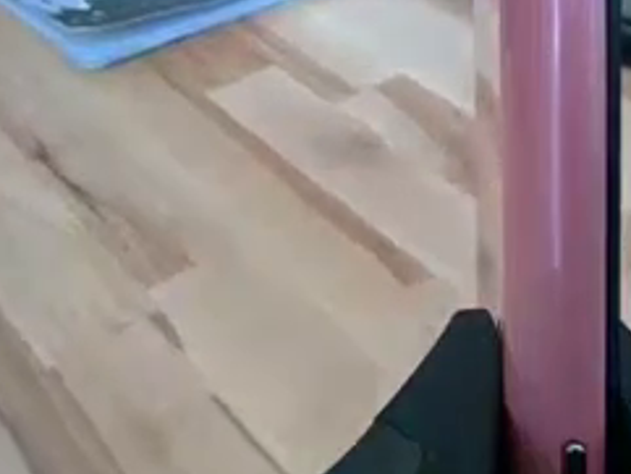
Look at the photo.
Input: Roughly how far is the spot at pixel <449, 218> from the spot at pixel <299, 263> in the actual scene? Tell me briefly.
Output: It comes to 6.6 cm.
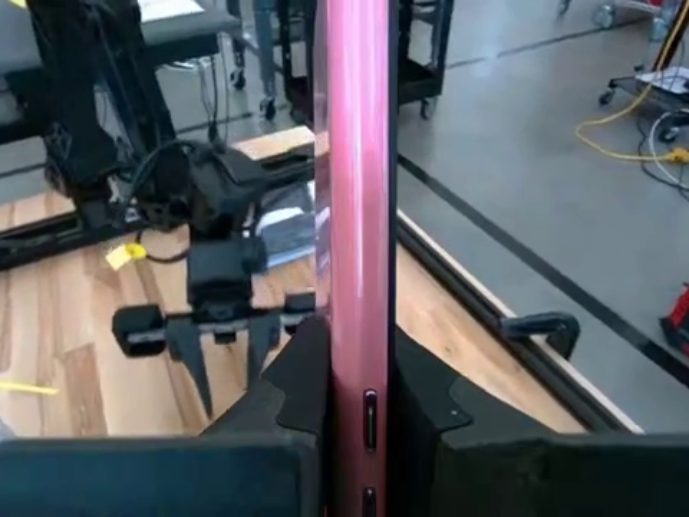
Input: Roughly how far is the spot at pixel <342, 121> from the spot at pixel <152, 260> in the actual scene? Tell me briefly.
Output: It comes to 60.4 cm.
